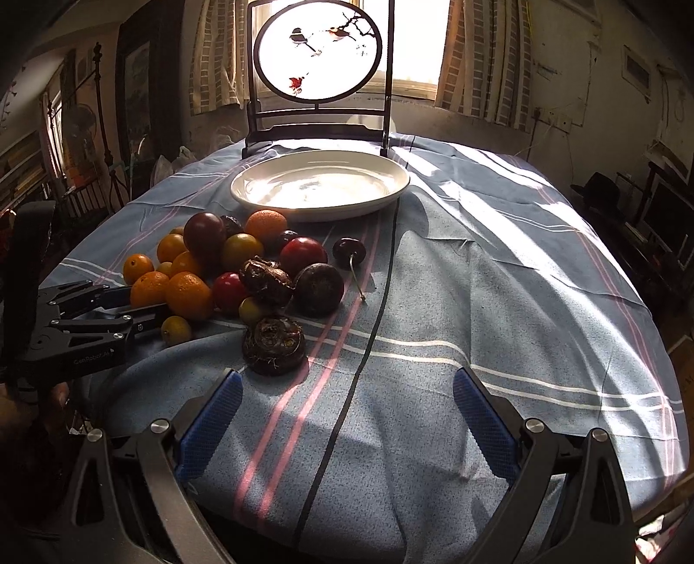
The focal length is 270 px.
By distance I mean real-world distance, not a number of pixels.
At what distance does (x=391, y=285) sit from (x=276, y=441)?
0.516 feet

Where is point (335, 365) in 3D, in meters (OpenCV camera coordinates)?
(-0.008, 0.045, 0.169)

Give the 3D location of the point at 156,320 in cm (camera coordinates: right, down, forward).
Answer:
(-15.0, 2.0, 16.9)

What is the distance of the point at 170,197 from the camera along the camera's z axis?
0.394 metres

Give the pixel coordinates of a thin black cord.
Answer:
[380, 314]

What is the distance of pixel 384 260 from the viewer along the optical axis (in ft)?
0.846

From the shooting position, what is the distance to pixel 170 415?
0.405ft

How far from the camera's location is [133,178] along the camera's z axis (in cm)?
124.5

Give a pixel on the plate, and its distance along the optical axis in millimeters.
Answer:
(321,185), 383 millimeters

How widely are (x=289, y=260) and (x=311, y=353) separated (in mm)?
80

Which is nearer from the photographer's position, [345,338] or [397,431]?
[397,431]

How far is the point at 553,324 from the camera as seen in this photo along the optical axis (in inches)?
7.48

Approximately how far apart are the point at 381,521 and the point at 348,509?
1.7cm

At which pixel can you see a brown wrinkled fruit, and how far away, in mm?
[273,344], 160 mm

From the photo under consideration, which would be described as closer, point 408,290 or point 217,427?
point 217,427

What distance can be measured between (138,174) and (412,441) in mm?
2010

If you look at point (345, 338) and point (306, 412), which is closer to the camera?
point (306, 412)

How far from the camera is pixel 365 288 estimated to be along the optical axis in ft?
0.744

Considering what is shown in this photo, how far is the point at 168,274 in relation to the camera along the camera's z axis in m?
0.211

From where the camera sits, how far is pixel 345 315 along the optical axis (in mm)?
201
